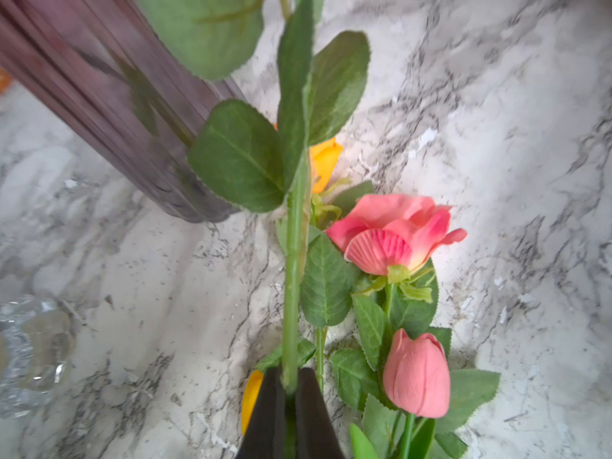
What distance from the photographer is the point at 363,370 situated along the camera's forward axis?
0.180m

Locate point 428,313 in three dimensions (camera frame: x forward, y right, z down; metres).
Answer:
(0.187, 0.085, 0.055)

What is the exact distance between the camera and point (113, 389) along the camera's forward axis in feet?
0.641

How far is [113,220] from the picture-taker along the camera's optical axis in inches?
8.87

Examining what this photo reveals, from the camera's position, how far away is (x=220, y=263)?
0.702 ft

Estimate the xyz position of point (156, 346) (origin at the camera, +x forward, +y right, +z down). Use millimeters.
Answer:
(202, -124, 91)

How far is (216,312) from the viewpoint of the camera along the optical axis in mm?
206

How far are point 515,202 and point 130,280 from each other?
1.068ft

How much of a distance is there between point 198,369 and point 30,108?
1.032 feet

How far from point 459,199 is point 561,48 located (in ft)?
0.525

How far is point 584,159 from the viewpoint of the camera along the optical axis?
22.3 centimetres

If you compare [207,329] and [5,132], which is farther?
[5,132]

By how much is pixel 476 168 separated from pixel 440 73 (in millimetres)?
89

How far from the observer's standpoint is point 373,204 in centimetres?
17.6

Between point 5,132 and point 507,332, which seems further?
point 5,132

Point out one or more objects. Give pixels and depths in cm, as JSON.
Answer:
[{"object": "pink tulip", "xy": [416, 373], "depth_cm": 15.2}]

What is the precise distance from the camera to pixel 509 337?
19.8cm

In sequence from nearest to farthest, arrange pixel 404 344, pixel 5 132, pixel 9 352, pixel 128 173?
pixel 128 173, pixel 404 344, pixel 9 352, pixel 5 132
